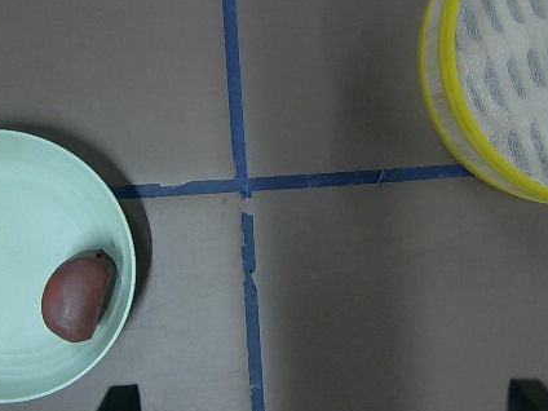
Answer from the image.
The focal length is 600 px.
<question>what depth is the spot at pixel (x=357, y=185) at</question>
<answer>Its depth is about 18.0 in.</answer>
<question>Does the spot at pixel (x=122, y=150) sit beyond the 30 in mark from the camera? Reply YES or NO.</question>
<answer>NO</answer>
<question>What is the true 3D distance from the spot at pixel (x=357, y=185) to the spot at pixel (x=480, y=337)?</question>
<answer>Straight line: 6.0 in.</answer>
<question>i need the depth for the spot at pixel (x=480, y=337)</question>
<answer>It's roughly 18.4 in from the lens.</answer>
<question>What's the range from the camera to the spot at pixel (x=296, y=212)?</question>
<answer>Looks like 18.0 in.</answer>
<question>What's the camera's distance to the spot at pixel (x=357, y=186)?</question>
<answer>About 18.0 in from the camera.</answer>
